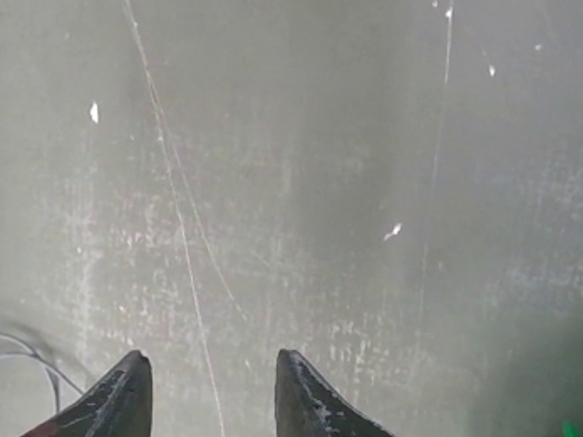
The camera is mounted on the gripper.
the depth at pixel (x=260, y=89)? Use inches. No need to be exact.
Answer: It's roughly 9in from the lens.
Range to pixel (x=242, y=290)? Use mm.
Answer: Its depth is about 231mm.
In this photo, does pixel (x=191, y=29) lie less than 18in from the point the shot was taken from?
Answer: yep
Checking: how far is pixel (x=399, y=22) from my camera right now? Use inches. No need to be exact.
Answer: Somewhere near 8in.
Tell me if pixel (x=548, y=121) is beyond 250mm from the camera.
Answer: nope
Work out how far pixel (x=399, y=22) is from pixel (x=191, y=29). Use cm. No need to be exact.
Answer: About 7cm.
